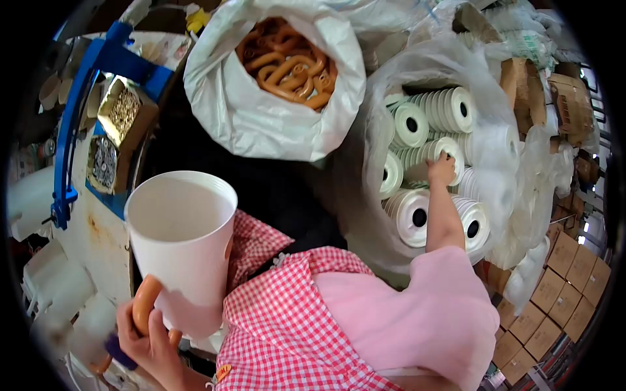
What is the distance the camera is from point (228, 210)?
0.264 m

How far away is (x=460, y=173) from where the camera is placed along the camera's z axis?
0.609 meters

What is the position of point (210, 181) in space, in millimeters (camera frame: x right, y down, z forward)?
(-154, -33, 272)

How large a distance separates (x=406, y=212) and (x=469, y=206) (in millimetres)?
205

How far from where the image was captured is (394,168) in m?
0.650

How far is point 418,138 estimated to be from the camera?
2.194ft

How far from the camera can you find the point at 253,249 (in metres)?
0.353

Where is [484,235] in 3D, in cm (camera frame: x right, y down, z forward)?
(56.8, 10.6, 47.7)

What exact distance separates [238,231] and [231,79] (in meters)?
0.306

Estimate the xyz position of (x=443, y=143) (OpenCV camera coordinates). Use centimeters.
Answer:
(45.0, -20.8, 56.6)

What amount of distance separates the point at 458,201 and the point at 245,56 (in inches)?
28.17

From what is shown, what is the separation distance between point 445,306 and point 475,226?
492 mm

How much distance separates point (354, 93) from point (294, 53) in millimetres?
242

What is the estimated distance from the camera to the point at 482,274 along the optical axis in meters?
1.164

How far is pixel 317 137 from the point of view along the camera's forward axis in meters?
0.420

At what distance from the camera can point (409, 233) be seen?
548 millimetres

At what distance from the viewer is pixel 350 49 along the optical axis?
272 mm

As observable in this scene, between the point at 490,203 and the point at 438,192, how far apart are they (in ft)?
0.759
